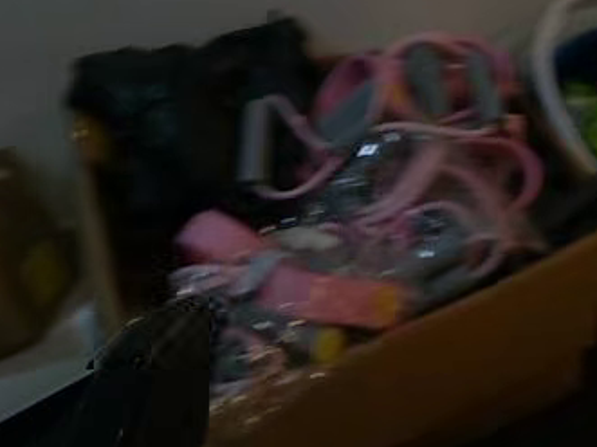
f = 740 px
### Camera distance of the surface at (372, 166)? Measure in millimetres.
746 millimetres

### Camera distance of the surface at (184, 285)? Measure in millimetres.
674 millimetres

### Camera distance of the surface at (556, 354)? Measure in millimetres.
790 millimetres

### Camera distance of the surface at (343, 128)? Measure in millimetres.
744 millimetres

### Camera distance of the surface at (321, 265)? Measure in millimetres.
667 millimetres

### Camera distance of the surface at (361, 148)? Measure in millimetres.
743 millimetres

